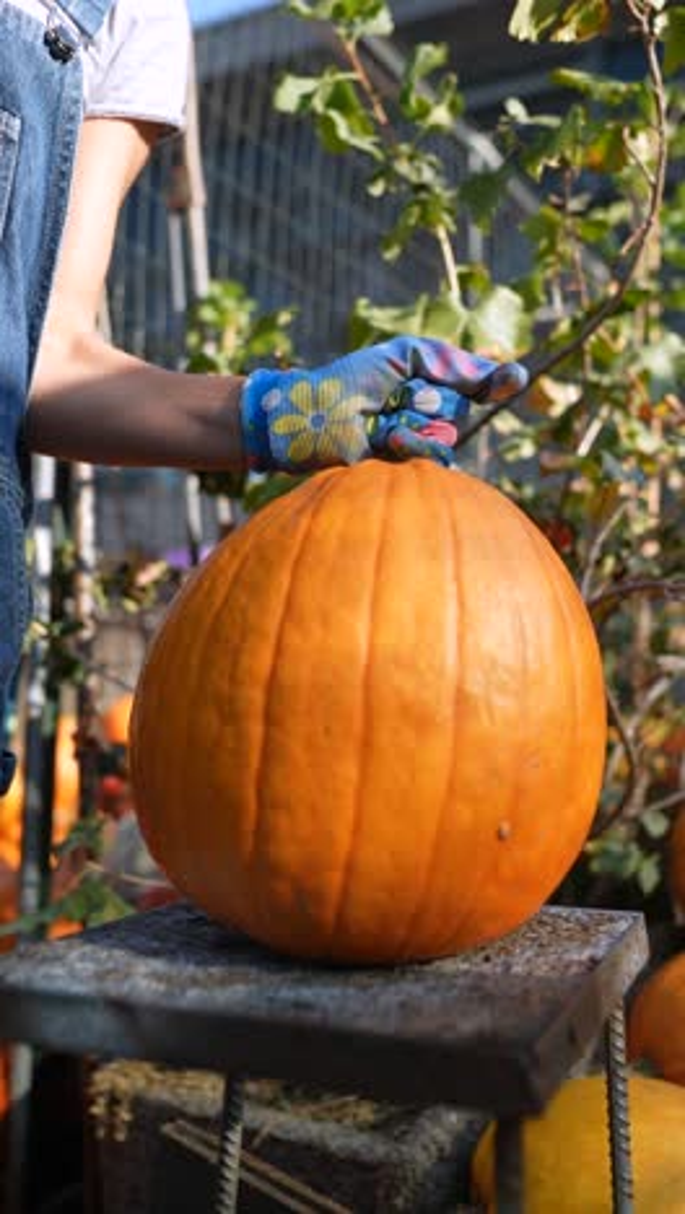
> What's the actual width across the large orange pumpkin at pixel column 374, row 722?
1.1 ft
